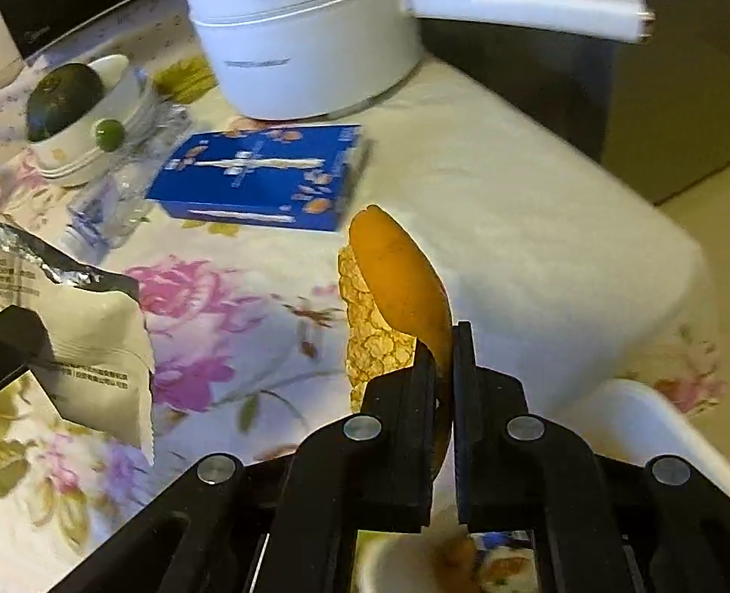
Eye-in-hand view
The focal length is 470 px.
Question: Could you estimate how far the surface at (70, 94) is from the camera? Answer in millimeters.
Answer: 387 millimeters

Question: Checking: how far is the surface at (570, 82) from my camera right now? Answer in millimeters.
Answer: 435 millimeters

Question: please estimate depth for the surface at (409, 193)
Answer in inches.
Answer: 13.2 inches

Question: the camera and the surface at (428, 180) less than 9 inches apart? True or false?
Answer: false

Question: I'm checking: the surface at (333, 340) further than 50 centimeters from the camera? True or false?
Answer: false

